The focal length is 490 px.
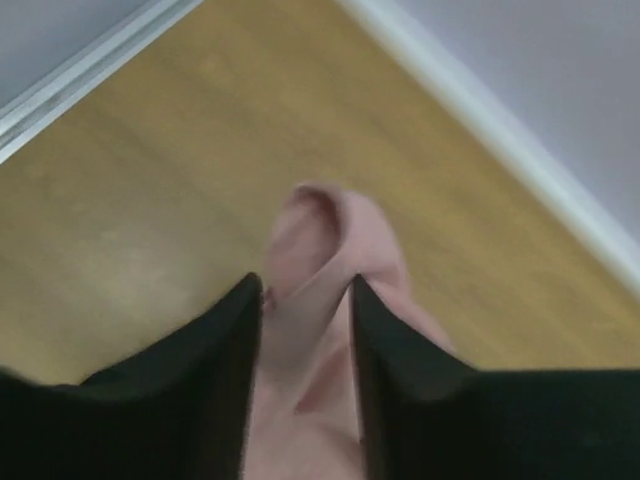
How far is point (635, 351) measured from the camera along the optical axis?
511 millimetres

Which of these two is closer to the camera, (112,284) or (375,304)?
(375,304)

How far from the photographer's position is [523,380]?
0.109 ft

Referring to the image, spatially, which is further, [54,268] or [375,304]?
[54,268]

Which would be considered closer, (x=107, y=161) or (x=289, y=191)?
(x=107, y=161)

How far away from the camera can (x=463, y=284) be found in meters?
0.462

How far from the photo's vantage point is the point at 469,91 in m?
0.507

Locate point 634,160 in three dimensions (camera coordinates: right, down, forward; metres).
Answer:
(0.297, -0.075, 0.455)

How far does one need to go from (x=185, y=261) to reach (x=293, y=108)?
167mm

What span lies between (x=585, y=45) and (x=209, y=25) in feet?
1.063

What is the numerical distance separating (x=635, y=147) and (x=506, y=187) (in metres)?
0.119

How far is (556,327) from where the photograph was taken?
485 mm

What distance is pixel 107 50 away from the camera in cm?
40.4

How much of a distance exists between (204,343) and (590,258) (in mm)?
522

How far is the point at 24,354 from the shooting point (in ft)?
1.133

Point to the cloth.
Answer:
(327, 245)

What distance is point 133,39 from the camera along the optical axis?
0.411 meters

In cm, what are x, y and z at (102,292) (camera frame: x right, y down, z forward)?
(-16.1, 3.9, 36.7)
